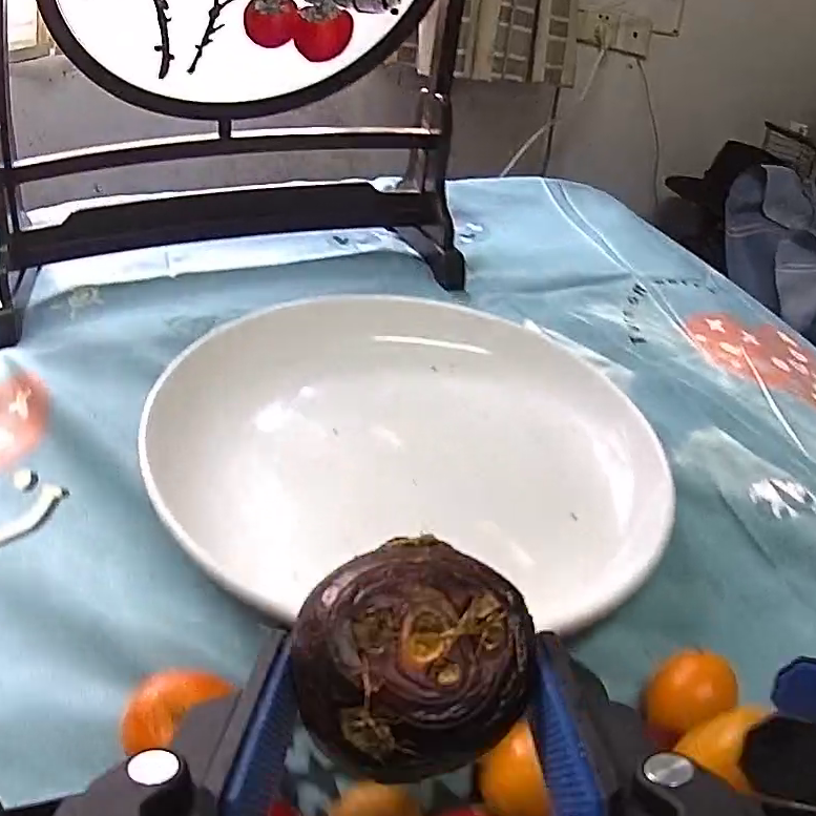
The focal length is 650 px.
Towing the small orange fruit at (510, 775) and the dark brown fruit at (411, 642) away from the lens together, is the small orange fruit at (510, 775) the trailing one? Answer: no
Suppose a cable pulls the small orange fruit at (510, 775) and the dark brown fruit at (411, 642) toward the lens at the same speed. Does the small orange fruit at (510, 775) arrive first? Answer: no
Scanning the photo from top to bottom, do you reach the dark brown fruit at (411, 642) after the small orange fruit at (510, 775)? Answer: no
